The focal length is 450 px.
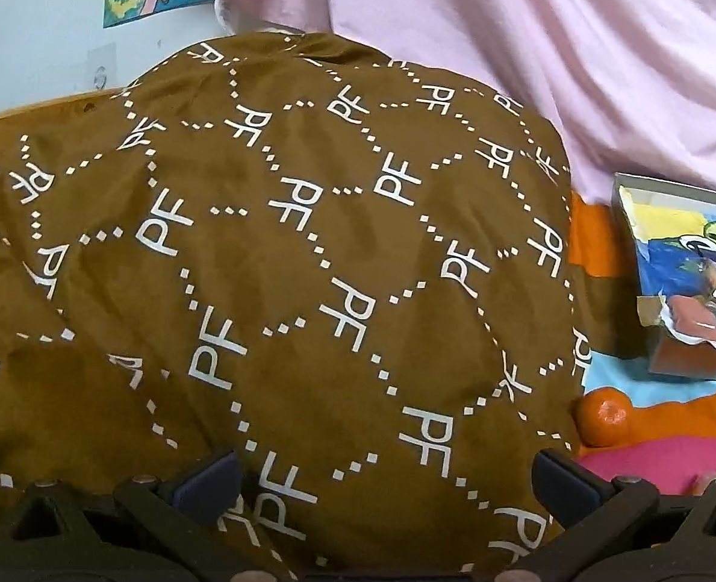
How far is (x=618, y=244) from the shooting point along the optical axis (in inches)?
14.08

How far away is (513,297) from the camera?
0.25 metres

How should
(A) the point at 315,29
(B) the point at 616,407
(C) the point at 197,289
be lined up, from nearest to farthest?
(C) the point at 197,289 → (B) the point at 616,407 → (A) the point at 315,29

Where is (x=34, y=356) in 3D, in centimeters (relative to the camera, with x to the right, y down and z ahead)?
(-9.7, 1.6, 10.8)

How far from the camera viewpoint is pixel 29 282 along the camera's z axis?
0.14 m

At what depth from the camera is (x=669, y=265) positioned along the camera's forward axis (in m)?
0.33

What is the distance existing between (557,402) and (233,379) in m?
0.18

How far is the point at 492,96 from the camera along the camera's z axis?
0.34 meters

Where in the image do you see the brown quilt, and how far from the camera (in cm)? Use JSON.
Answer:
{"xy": [261, 291], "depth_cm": 21.3}

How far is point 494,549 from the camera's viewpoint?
143 millimetres

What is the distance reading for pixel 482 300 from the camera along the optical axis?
0.24 meters

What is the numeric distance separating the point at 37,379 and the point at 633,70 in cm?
54.9

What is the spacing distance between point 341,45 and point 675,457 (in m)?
0.38

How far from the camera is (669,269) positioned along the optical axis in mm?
328

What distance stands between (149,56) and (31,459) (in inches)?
24.75

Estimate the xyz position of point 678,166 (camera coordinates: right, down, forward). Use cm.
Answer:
(33.9, -14.6, 38.2)

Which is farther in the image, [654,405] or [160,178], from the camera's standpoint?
[654,405]

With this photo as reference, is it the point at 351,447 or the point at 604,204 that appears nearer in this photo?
the point at 351,447
